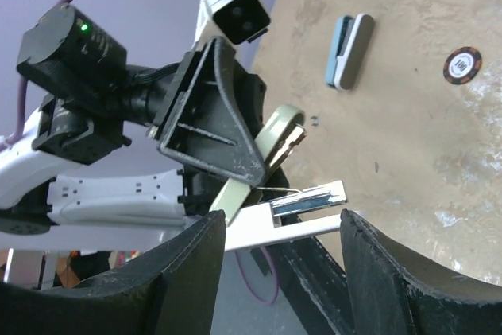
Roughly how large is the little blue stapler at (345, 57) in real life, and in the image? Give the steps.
True span ≈ 10.0 cm
Edge pixels: (336, 88), (358, 15)
Apparent span = √((358 - 336)² + (88 - 15)²) = 76 px
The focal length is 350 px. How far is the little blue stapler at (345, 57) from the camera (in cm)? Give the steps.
Distance from the camera = focal length × true span / apparent span = 350 × 10.0 / 76 = 46.1 cm
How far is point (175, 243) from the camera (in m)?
0.10
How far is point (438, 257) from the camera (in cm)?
35.8
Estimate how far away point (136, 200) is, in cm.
52.1
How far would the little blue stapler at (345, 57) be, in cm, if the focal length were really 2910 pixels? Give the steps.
Distance from the camera = focal length × true span / apparent span = 2910 × 10.0 / 76 = 382.9 cm
